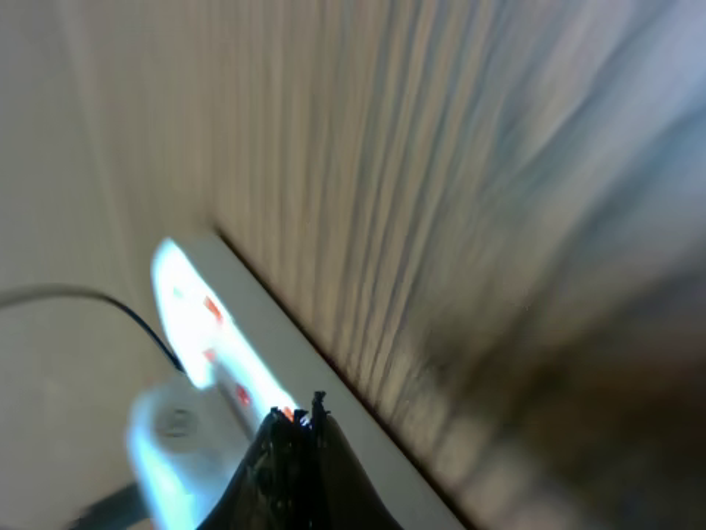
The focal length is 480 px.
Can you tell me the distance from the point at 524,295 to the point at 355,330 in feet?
0.187

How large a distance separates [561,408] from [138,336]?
0.520 m

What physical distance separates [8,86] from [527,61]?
403 millimetres

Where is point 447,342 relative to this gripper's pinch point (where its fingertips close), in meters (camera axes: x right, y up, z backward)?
(0.029, 0.018, -0.009)

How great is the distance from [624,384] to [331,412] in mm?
81

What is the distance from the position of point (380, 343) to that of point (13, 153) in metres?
0.387

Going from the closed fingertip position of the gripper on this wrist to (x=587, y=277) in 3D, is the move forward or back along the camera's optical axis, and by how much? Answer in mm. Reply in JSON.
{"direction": "back", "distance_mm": 20}

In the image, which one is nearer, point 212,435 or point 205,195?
point 212,435

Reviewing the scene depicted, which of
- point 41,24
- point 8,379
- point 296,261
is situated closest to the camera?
point 296,261

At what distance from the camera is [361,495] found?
0.201 feet

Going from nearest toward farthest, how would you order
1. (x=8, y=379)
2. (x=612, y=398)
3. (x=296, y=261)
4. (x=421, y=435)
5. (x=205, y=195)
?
1. (x=612, y=398)
2. (x=421, y=435)
3. (x=296, y=261)
4. (x=205, y=195)
5. (x=8, y=379)

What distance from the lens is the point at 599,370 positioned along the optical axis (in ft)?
0.254

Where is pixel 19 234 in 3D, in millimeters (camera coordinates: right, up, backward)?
(-303, 27, -406)

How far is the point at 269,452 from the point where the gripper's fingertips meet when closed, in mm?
24

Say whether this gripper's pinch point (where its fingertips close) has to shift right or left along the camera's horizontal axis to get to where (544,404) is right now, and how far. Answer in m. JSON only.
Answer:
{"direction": "right", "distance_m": 0.043}

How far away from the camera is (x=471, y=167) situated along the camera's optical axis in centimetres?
8.4

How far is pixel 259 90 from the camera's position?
132mm

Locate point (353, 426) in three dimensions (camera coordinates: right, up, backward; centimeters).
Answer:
(0.0, -4.5, -13.4)

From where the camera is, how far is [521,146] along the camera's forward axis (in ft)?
0.249

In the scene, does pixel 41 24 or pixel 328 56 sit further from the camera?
pixel 41 24

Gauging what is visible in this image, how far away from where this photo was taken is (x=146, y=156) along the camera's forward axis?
0.251 metres

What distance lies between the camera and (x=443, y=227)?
0.094m

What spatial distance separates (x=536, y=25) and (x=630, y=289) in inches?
1.53

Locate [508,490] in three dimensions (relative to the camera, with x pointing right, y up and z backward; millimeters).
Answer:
(32, -48, -104)

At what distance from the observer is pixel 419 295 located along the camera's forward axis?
106mm

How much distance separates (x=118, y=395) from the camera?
2.009 ft

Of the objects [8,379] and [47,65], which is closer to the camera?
[47,65]
